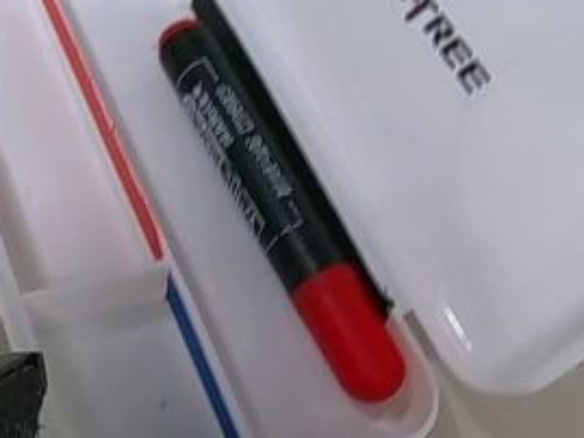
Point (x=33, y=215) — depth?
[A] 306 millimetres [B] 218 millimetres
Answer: [B]
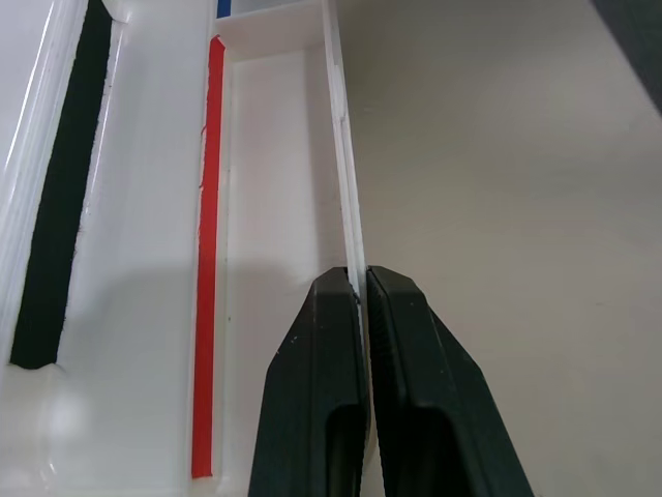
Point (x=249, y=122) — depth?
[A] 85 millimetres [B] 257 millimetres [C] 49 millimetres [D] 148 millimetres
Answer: [D]
